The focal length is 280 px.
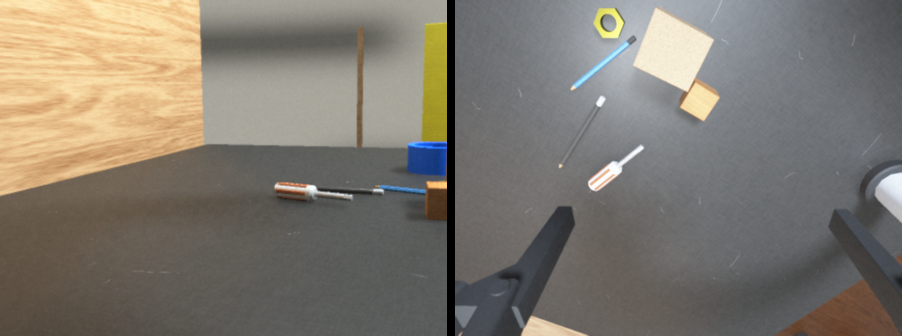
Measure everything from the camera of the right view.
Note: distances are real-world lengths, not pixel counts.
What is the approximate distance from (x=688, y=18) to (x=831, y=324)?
7.430 feet

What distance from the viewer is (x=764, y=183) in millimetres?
500

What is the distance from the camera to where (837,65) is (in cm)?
40.1

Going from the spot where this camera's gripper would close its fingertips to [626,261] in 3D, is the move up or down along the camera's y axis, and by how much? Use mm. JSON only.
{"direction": "down", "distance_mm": 175}

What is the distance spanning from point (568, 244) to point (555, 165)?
18.0 centimetres

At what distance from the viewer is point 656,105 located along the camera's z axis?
1.390 feet

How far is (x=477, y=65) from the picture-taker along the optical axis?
38.8cm

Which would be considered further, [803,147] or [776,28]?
[803,147]

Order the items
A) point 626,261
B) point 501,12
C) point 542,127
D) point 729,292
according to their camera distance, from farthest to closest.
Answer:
1. point 729,292
2. point 626,261
3. point 542,127
4. point 501,12

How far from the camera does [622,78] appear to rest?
40.2 centimetres

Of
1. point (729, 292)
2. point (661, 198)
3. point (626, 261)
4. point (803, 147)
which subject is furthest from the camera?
point (729, 292)

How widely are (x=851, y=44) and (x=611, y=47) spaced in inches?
12.84

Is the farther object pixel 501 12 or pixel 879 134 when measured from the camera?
pixel 879 134

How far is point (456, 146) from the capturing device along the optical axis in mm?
447

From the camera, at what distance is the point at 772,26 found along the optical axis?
374 mm

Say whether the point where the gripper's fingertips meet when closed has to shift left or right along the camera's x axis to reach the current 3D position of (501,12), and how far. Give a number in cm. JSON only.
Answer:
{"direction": "left", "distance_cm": 23.2}

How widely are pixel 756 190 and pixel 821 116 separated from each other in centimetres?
16.1

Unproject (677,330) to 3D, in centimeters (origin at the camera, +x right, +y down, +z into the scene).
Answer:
(-0.3, 41.4, 72.2)

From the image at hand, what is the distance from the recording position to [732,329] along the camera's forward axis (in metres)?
0.73

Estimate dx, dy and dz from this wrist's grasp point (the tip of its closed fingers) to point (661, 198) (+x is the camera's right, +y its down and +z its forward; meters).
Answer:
(-0.039, 0.036, 0.400)

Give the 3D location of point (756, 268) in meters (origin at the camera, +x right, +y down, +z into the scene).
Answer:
(0.170, 0.216, 0.612)

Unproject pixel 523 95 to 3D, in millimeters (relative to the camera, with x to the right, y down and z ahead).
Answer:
(-224, -105, 410)

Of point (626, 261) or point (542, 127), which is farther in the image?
point (626, 261)

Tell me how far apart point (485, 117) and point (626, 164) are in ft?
0.72

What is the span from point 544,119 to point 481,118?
0.303ft

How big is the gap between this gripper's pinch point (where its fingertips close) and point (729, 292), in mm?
611

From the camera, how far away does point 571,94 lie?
0.41 m
